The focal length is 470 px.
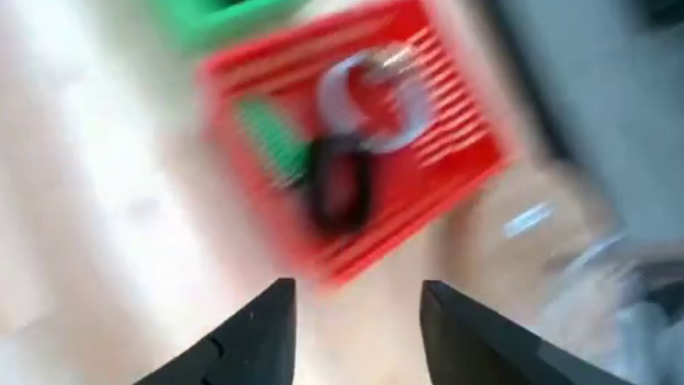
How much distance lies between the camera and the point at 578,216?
344 mm

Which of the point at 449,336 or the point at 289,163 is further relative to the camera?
the point at 289,163

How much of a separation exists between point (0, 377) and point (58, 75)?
0.137 metres

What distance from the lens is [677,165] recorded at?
2.158m

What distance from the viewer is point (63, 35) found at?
224 mm

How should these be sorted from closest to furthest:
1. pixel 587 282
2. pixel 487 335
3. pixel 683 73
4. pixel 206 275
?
pixel 487 335 → pixel 206 275 → pixel 587 282 → pixel 683 73

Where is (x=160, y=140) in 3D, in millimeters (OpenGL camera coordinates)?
(-93, 27, -236)

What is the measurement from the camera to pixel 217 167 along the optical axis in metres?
0.249

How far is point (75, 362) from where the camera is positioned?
19.1cm

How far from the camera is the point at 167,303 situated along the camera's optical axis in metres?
0.217

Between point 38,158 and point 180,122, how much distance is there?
6.9cm

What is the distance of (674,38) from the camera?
2.441m

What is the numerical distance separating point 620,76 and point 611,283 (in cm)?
212.0

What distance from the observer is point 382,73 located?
28.2 cm

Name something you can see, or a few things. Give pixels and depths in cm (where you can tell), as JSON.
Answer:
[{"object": "ring", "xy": [375, 85]}, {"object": "black clip", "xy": [336, 190], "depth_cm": 23.4}, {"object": "green clip", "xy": [275, 142], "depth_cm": 24.0}]

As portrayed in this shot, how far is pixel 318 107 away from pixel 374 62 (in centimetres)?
4.1

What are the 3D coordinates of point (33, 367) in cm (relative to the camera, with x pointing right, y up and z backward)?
(-12.9, -7.3, -18.3)

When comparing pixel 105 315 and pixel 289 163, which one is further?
pixel 289 163
